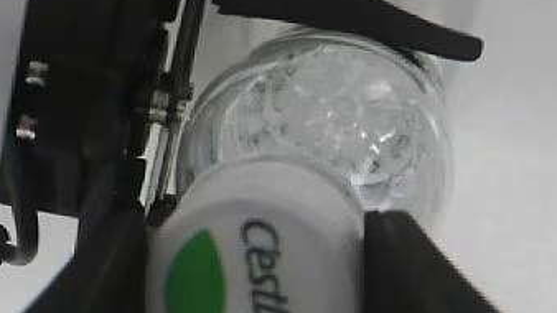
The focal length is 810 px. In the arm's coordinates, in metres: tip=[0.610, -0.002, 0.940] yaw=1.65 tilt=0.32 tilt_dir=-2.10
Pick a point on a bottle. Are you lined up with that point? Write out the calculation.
Bottle: pixel (322, 132)
Where the gripper would land: (258, 272)
Offset right in the picture ≈ -0.003 m
Offset up in the picture ≈ 0.003 m
Picture right, in the arm's axes = (cos(yaw), sin(yaw)) = (cos(1.65), sin(1.65)) = (-0.079, 0.997)
Picture up, in the arm's axes = (-sin(yaw), cos(yaw)) = (-0.997, -0.079)
Move = offset right * picture right + offset up * picture up = -0.003 * (-0.079, 0.997) + 0.003 * (-0.997, -0.079) = (-0.003, -0.003) m
New position = tip + move = (0.610, -0.002) + (-0.003, -0.003) = (0.607, -0.005) m
Distance to move = sqrt((-0.003)^2 + (-0.003)^2) = 0.004 m
Lined up (within 0.02 m)? 0.004 < 0.02, so yes
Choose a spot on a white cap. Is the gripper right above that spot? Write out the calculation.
White cap: pixel (252, 285)
Where the gripper would land: (258, 272)
Offset right in the picture ≈ 0.001 m
Offset up in the picture ≈ 0.003 m
Picture right, in the arm's axes = (cos(yaw), sin(yaw)) = (cos(1.65), sin(1.65)) = (-0.079, 0.997)
Picture up, in the arm's axes = (-sin(yaw), cos(yaw)) = (-0.997, -0.079)
Move = offset right * picture right + offset up * picture up = 0.001 * (-0.079, 0.997) + 0.003 * (-0.997, -0.079) = (-0.003, 0.001) m
New position = tip + move = (0.610, -0.002) + (-0.003, 0.001) = (0.607, -0.001) m
Distance to move = sqrt((-0.003)^2 + 0.001^2) = 0.003 m
Lined up (within 0.02 m)? 0.003 < 0.02, so yes
